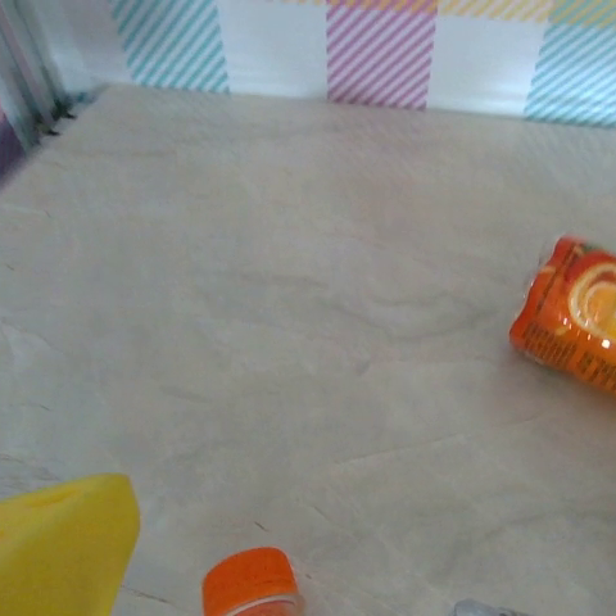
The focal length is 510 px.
- In the frame, is the orange cap at pixel column 256, row 574 to the right or to the left of the orange juice bottle at pixel column 598, row 320? Format: JSON
- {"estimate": "left"}
- Which vertical direction in the frame gets the orange juice bottle at pixel column 598, row 320 over to the orange cap at pixel column 256, row 574? Format: JSON
- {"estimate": "down"}
